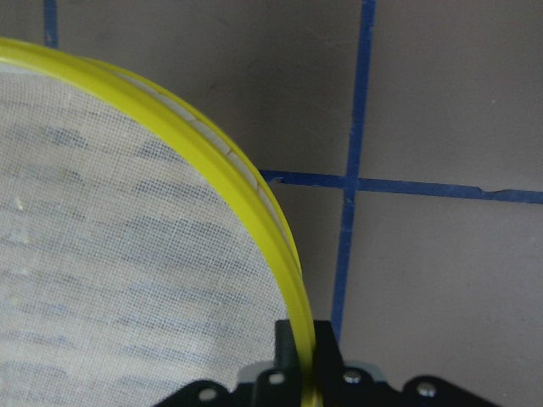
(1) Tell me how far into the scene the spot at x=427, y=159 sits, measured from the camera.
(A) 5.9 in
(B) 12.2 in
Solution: B
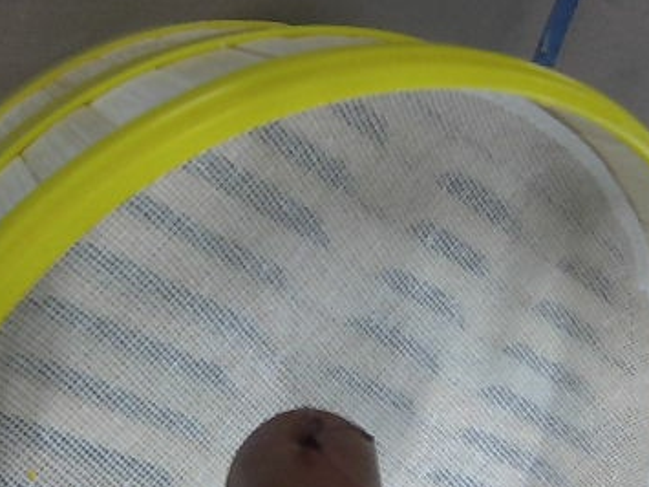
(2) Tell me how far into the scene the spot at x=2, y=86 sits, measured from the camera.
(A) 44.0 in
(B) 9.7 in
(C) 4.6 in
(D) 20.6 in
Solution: B
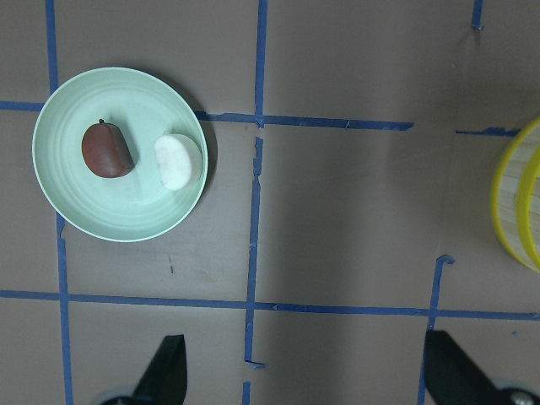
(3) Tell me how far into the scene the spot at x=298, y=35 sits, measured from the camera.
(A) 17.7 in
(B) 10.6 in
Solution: A
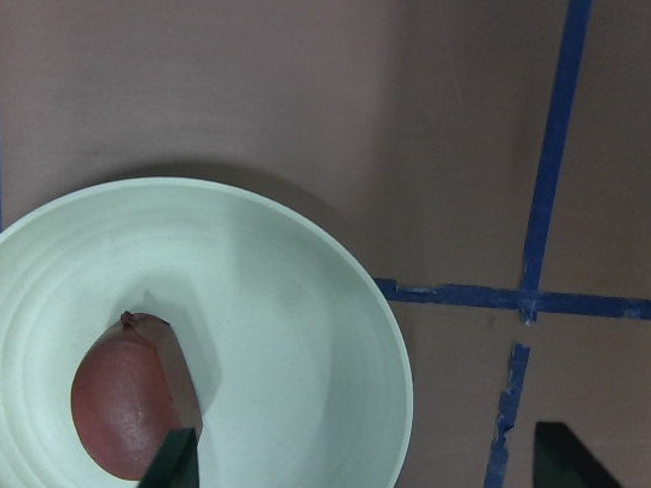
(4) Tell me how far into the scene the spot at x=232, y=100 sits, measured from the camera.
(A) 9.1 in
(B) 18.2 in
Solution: A
